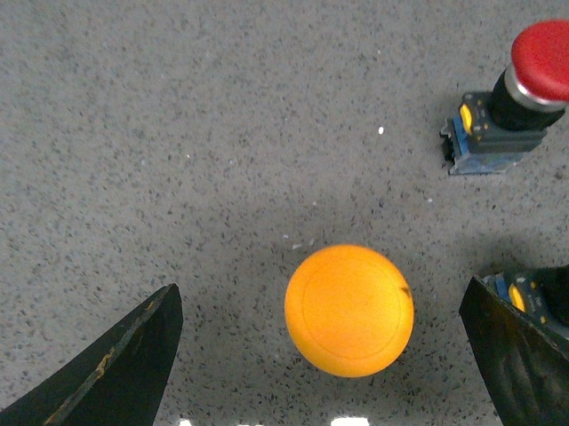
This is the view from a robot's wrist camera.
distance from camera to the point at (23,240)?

Roughly 18.8 centimetres

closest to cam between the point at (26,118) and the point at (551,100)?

The point at (551,100)

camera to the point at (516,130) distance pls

Roughly 16.2 centimetres

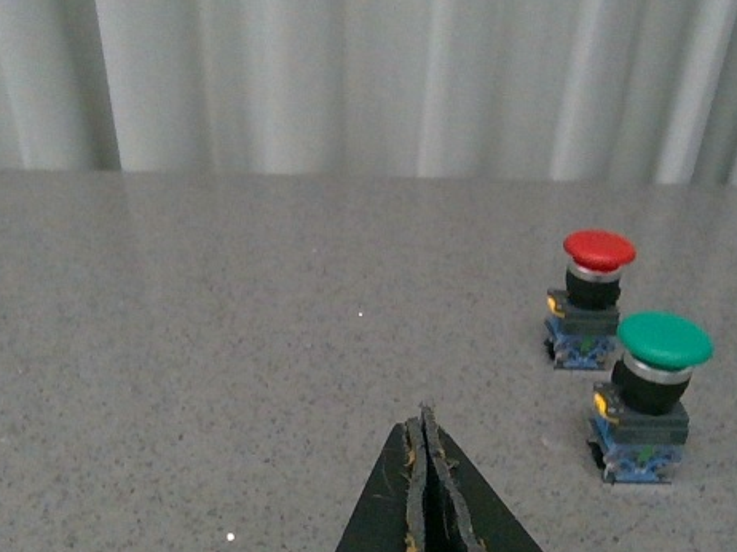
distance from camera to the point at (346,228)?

Roughly 56.5 centimetres

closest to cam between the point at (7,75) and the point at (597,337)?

The point at (597,337)

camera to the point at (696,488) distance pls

Roughly 29.4 centimetres

